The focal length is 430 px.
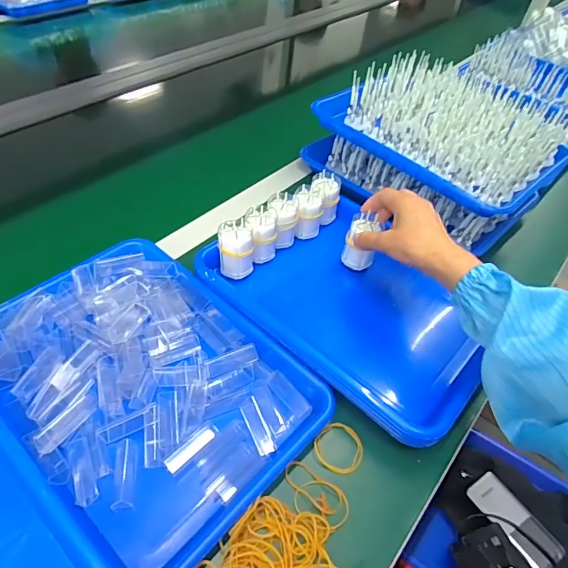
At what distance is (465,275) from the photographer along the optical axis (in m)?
0.40

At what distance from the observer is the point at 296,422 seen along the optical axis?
40.9 centimetres

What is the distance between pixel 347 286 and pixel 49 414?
0.37 m

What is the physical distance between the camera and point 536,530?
572mm

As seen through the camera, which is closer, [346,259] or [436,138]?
[346,259]

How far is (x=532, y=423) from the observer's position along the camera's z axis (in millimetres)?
359

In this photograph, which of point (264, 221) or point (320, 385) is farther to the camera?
point (264, 221)

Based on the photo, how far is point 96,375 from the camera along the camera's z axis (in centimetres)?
41.0

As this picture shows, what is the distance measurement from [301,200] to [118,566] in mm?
424

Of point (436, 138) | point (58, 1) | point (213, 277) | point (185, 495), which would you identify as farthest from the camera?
point (58, 1)

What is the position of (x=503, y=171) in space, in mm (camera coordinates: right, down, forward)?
(282, -143, 568)

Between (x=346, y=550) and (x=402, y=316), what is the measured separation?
28.7cm

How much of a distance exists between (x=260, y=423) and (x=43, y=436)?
0.632 feet

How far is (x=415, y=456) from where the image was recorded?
411mm

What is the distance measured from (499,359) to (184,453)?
28.4cm

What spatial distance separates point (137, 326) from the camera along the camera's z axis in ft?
1.44

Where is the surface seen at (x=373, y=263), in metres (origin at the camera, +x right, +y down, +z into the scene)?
(0.116, -0.026, 0.563)

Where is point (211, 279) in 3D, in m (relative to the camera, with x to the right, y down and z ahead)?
(-0.083, -0.004, 0.489)

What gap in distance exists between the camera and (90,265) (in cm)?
49.4

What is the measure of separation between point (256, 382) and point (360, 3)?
239.0cm

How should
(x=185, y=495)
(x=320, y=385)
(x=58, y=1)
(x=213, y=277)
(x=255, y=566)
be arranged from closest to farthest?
1. (x=255, y=566)
2. (x=185, y=495)
3. (x=320, y=385)
4. (x=213, y=277)
5. (x=58, y=1)

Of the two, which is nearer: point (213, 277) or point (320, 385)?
point (320, 385)

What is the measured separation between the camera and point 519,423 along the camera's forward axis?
0.37m
